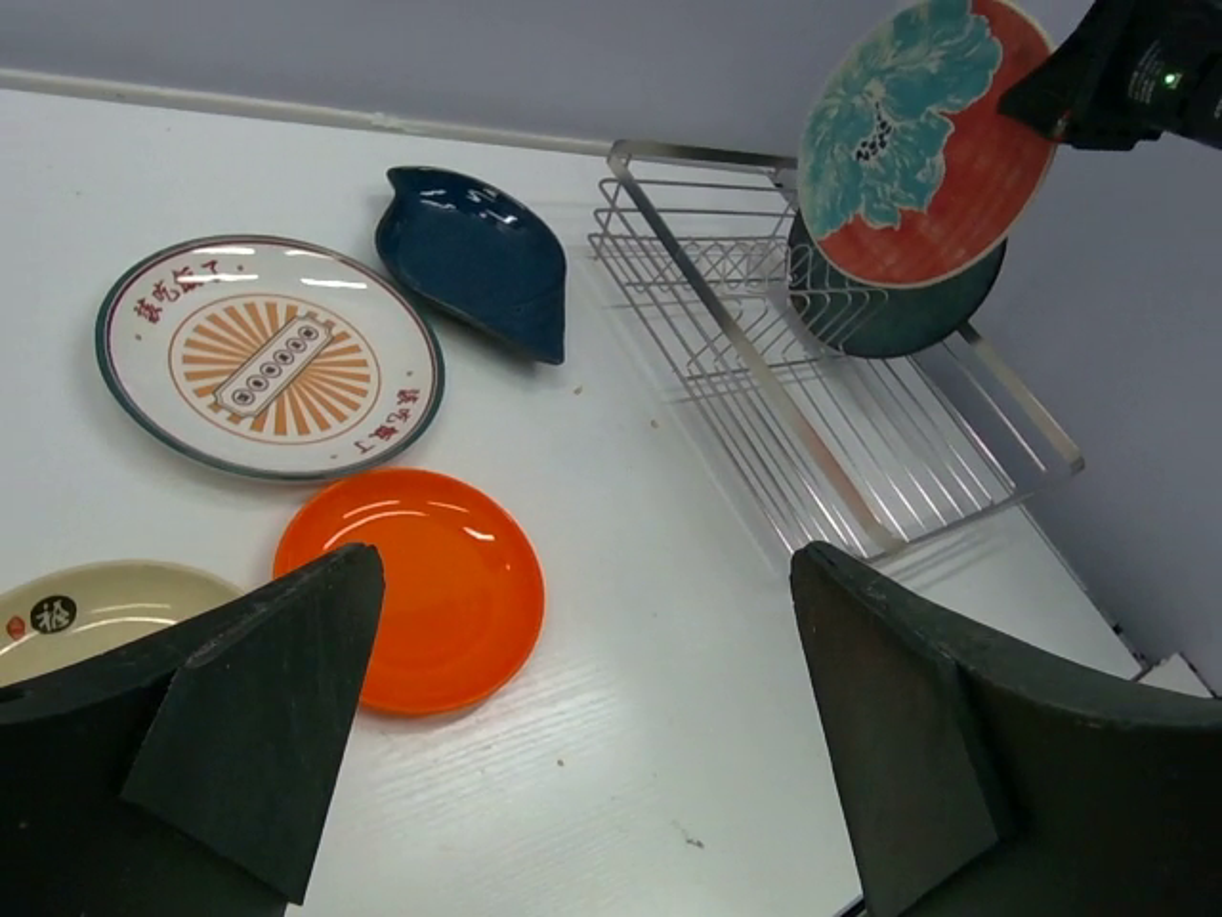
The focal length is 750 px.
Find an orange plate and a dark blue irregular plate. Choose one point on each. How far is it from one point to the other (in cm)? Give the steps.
Orange plate: pixel (461, 625), depth ~ 42.3 cm
Dark blue irregular plate: pixel (464, 249), depth ~ 59.8 cm
Offset across the image ~ 26.7 cm
Depth offset = 59.8 - 42.3 = 17.5 cm
Total distance = sqrt(offset across the image**2 + depth offset**2) = sqrt(26.7**2 + 17.5**2) = 31.9 cm
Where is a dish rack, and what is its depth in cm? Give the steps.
Position in the image: (871, 457)
Edges: (629, 141), (955, 526)
Apparent span = sqrt((955 - 629)**2 + (526 - 141)**2) = 504 px
Actual span ~ 45.4 cm
Depth = focal length * actual span / apparent span = 750 * 45.4 / 504 = 67.6 cm
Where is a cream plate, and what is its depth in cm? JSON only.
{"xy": [264, 354], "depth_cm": 47.2}
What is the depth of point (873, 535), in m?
0.469
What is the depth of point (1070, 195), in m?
0.742
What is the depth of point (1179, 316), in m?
0.685
